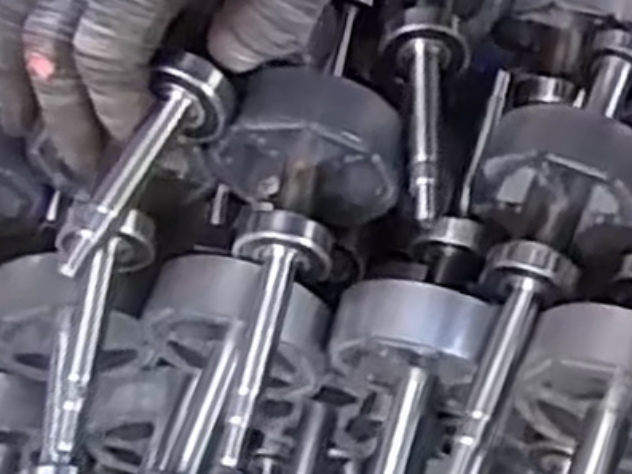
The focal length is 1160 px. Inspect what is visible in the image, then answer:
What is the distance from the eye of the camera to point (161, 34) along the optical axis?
0.426m

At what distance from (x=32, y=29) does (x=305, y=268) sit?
13.5cm

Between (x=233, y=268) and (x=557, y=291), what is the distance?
129 mm

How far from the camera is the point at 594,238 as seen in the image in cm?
48.5

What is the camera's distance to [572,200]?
0.460m

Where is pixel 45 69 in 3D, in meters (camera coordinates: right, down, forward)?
(-0.098, -0.061, 0.432)

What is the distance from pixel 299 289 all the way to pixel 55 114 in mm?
114

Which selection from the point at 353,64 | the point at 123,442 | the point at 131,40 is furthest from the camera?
the point at 123,442

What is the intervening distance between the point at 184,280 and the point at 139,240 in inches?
0.96

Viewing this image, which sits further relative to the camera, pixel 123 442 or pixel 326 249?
pixel 123 442

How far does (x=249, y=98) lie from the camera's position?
456 mm

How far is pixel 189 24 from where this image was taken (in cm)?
44.4

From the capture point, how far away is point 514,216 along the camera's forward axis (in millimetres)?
478

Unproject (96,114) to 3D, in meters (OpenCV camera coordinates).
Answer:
(-0.082, -0.046, 0.443)

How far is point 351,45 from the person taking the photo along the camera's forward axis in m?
0.506

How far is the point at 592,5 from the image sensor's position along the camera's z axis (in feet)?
1.685

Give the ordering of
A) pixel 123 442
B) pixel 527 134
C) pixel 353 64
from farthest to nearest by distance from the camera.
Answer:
pixel 123 442
pixel 353 64
pixel 527 134

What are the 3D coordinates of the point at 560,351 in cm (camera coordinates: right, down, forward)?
(8.8, 4.1, 41.2)

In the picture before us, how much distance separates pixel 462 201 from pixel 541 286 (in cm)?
7.1

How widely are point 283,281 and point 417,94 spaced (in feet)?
0.319

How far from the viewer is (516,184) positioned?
18.69 inches

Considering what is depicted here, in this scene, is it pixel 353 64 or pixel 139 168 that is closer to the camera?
pixel 139 168

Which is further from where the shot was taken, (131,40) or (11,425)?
(11,425)
